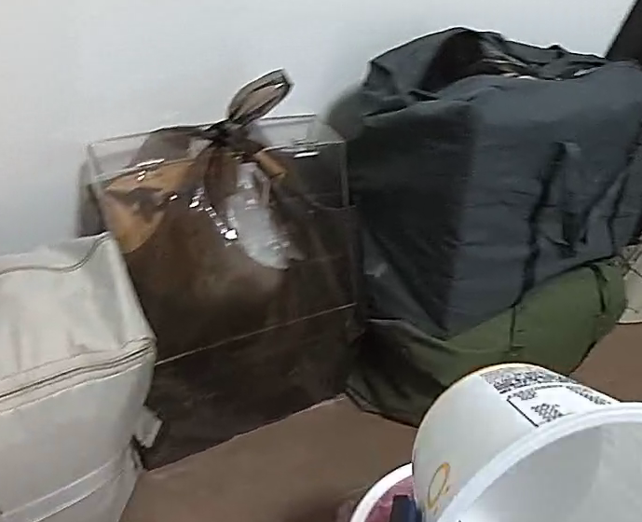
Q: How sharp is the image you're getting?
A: It is somewhat soft and grainy, with fine details smeared.
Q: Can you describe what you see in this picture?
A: Several large bags, including a clear one tied with a bow, stand against a pale wall on a brown floor, with white round containers in the foreground.
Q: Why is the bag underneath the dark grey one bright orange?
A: It isn't orange; it's green.
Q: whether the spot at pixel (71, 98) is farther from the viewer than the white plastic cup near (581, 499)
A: Yes
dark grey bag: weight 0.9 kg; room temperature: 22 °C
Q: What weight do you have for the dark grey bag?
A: 0.9 kg
